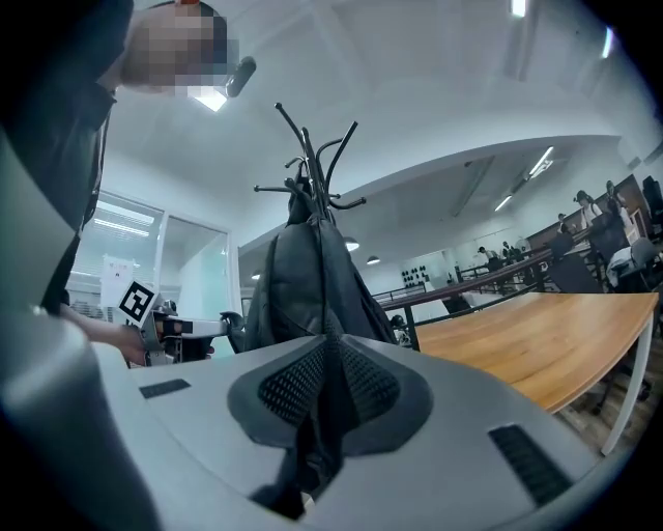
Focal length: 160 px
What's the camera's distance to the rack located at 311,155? Approx. 0.45 m.
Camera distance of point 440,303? Approx. 4.11 m.
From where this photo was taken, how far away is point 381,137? Approx. 1.55 m.
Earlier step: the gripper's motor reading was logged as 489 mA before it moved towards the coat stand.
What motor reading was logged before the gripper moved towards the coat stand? The motor reading logged was 489 mA.
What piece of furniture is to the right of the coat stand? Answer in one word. Table
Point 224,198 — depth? Approx. 2.13 m.
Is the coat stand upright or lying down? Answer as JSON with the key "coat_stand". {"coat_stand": "upright"}
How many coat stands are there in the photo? Just one
